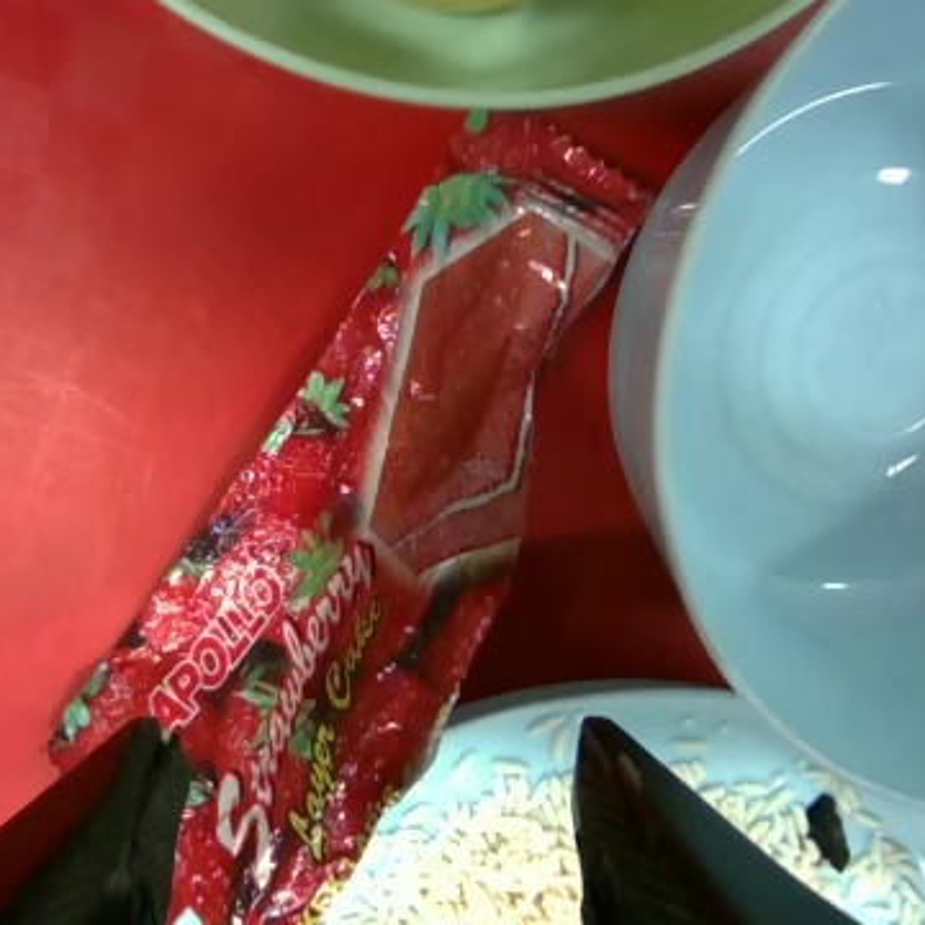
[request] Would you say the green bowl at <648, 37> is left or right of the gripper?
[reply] Right
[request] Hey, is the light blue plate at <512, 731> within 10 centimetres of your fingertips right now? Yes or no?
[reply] Yes
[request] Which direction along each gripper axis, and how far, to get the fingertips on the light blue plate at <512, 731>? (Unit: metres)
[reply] Right 0.025 metres / down 0.038 metres / forward 0.044 metres
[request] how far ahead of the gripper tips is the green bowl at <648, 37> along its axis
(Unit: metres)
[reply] 0.039 metres
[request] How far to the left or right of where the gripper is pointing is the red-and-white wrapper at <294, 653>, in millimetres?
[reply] Left 14 millimetres
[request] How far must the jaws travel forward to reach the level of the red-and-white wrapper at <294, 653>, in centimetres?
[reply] 4.2 centimetres
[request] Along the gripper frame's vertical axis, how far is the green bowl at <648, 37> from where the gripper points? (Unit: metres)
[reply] Up 0.074 metres
